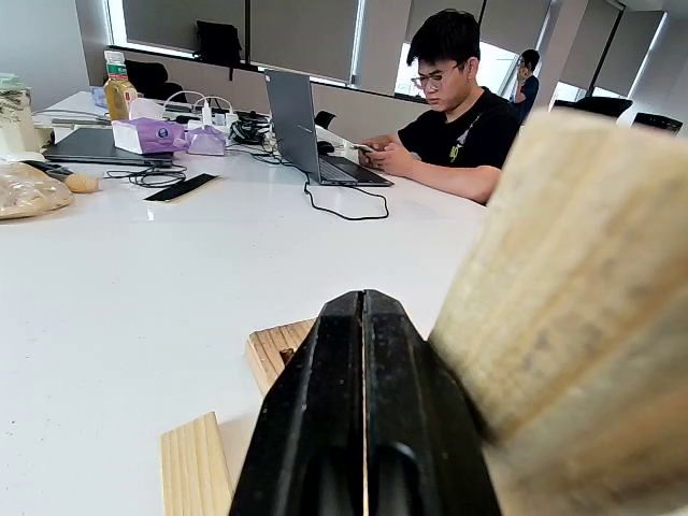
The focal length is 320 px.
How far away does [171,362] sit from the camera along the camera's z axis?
27.6 centimetres

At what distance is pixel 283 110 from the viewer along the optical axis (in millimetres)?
821

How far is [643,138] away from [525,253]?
0.023 meters

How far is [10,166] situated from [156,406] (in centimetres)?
48.7

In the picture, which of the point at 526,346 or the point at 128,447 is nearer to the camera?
the point at 526,346

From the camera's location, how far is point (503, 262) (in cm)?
6.3

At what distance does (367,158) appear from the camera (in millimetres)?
1048

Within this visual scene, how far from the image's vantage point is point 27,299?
30.9 centimetres

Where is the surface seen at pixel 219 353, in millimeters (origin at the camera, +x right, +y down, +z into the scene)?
(-121, 67, 294)

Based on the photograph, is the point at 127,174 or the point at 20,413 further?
the point at 127,174

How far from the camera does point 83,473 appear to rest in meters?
0.194

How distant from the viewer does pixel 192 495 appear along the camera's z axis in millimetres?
182

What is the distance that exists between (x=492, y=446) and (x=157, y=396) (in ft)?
0.854

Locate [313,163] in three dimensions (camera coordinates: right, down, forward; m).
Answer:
(-0.099, -0.280, 0.788)

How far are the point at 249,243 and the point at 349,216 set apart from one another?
0.240 metres

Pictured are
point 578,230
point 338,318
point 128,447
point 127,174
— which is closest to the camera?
point 578,230

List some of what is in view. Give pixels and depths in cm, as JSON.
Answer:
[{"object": "laptop", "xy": [306, 119], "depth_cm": 73.7}]

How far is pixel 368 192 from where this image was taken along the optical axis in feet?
2.758
